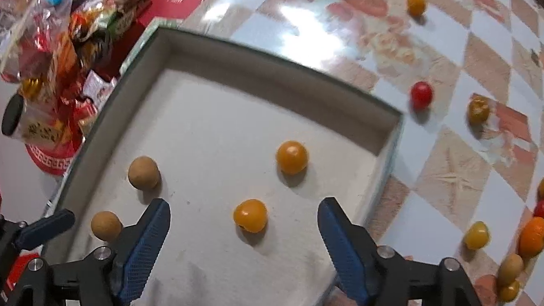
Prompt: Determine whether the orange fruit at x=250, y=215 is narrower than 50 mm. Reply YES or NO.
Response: YES

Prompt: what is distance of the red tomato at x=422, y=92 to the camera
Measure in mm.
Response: ~148 mm

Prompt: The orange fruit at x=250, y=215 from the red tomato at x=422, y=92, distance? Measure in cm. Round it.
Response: ~15 cm

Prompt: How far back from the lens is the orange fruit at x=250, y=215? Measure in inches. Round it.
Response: ~6 in

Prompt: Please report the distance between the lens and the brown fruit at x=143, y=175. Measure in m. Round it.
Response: ~0.17 m

